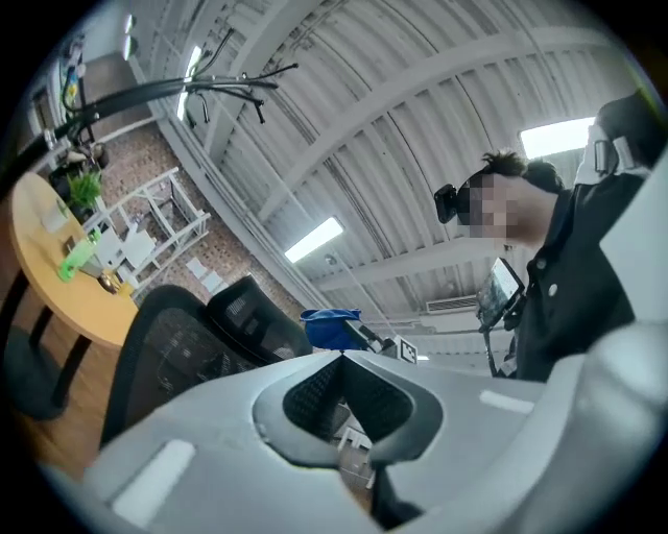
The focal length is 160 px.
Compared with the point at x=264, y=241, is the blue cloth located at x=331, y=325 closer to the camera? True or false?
true
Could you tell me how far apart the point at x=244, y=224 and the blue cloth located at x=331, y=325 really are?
They're about 3.00 m apart.
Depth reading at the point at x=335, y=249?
Maybe 2.61 m.
